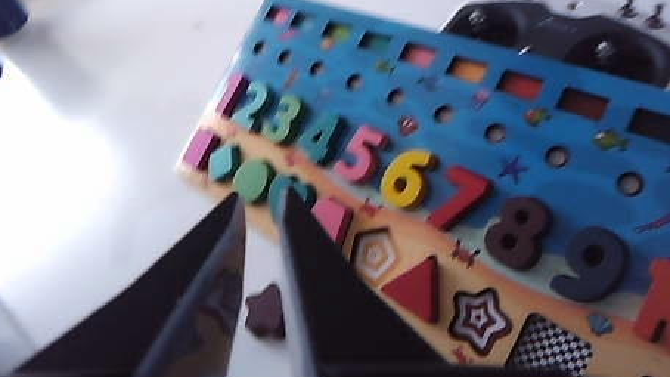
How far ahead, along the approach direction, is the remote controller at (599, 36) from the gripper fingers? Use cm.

The approach-axis offset between the TCP and the remote controller at (599, 36) is 26.7 cm.

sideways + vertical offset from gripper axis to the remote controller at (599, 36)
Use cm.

The alignment correction needed for the remote controller at (599, 36) in the gripper's frame is 18.8 cm to the right and 6.0 cm down.

